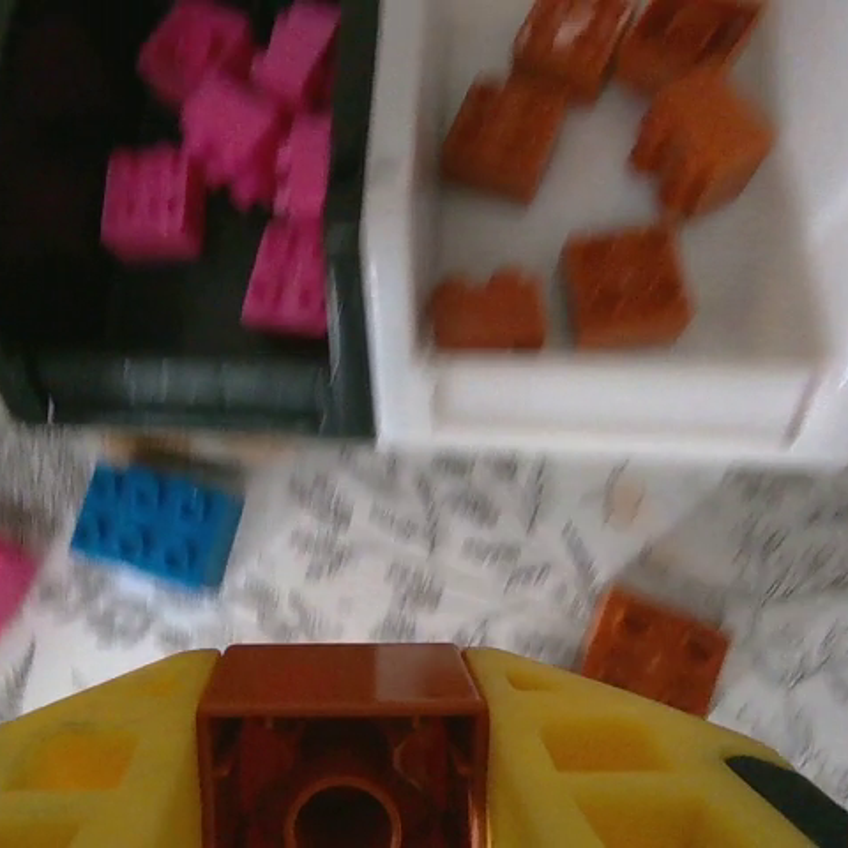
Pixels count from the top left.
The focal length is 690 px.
<question>Suppose a fan blew on the orange tray near (592, 393) from the side that faces away from the centre of the picture. Which way would it get pushed, right or left?
(A) right
(B) left</question>
<answer>B</answer>
<question>If you read the photo like a line of Hebrew text, does the orange tray near (592, 393) come after or before the middle?
(A) before
(B) after</question>
<answer>A</answer>
